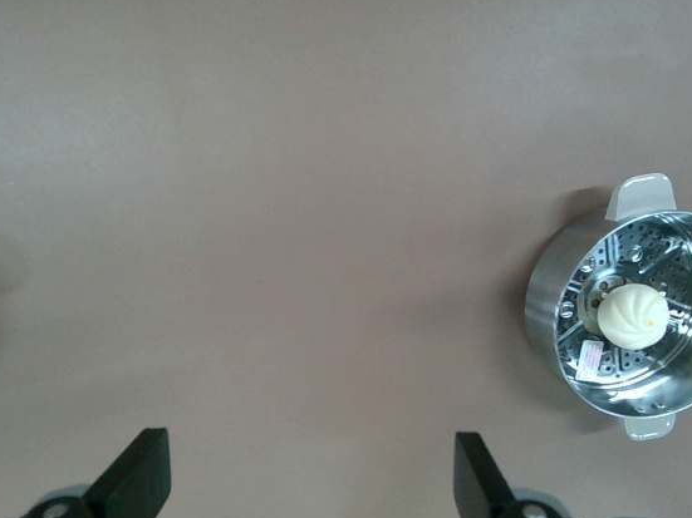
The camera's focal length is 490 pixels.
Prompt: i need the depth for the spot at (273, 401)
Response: Approx. 0.591 m.

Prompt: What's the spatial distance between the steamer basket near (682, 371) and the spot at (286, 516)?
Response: Approx. 0.529 m.

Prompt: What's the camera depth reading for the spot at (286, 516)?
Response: Approx. 0.624 m.

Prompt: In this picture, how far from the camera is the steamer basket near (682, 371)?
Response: Approx. 0.587 m.

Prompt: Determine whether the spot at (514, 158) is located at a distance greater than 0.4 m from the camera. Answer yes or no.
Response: Yes.

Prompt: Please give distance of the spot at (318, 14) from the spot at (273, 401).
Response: Approx. 0.444 m.

